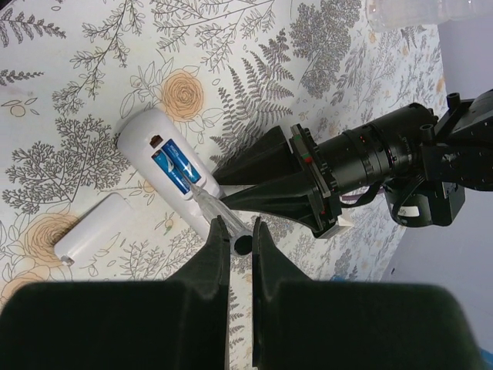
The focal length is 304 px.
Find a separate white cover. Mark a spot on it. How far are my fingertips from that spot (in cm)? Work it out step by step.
Where the fingertips would meet: at (244, 227), depth ≈ 14.9 cm
Separate white cover: at (94, 230), depth ≈ 22.8 cm
Ahead = object depth - fingertip depth = 22.8 - 14.9 = 7.9 cm
Right of the fingertips ≈ -11.4 cm
Down from the fingertips ≈ 1.2 cm
Straight-line distance = √(ahead² + right² + down²) = √(7.9² + (-11.4)² + 1.2²) = 13.9 cm
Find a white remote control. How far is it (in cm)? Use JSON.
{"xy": [158, 151], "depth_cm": 22.5}
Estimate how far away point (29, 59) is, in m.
0.183
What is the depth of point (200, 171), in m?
0.261
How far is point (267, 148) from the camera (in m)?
0.282
